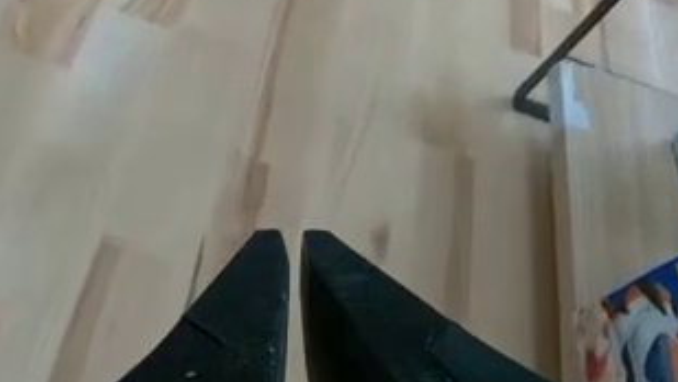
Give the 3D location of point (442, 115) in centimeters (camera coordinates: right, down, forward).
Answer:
(5.6, -4.3, 41.2)

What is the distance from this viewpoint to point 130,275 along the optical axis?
0.985 feet

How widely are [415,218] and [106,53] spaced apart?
0.583ft

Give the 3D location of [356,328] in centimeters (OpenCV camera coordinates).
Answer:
(0.2, 1.4, 7.7)

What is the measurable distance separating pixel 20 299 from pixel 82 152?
0.246 ft

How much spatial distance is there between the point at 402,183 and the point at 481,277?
60 millimetres

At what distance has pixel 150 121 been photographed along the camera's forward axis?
1.116 ft

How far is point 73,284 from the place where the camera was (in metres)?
0.29

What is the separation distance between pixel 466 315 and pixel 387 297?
0.28 meters

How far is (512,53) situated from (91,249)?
0.950ft

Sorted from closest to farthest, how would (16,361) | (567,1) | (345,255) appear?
1. (345,255)
2. (16,361)
3. (567,1)

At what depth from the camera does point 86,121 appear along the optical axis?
0.33m

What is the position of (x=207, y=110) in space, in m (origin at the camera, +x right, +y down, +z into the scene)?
(-0.067, -0.041, 0.355)

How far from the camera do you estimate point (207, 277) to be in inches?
12.35

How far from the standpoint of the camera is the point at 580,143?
0.37 meters

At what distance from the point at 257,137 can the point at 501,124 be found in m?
0.15

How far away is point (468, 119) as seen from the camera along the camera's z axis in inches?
16.46

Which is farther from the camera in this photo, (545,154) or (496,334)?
(545,154)

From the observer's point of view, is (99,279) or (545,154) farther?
(545,154)

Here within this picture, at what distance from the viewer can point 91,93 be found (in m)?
0.34

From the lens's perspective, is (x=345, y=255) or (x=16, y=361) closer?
(x=345, y=255)

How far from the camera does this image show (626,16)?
1.708ft

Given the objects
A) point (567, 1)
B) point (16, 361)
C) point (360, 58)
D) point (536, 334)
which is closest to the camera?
point (16, 361)
